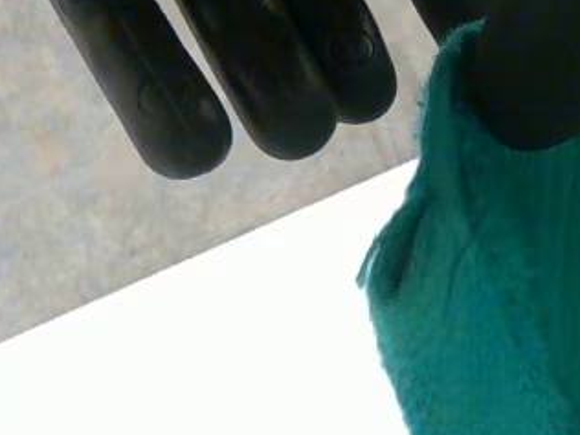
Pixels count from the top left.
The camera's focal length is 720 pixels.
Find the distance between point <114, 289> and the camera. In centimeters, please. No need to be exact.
73 cm
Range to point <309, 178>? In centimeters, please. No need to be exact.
74 cm
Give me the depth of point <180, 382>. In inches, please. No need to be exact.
21 in
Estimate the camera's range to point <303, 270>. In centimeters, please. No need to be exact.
61 cm
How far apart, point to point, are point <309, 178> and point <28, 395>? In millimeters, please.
317 mm
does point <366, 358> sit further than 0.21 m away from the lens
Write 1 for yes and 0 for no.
1
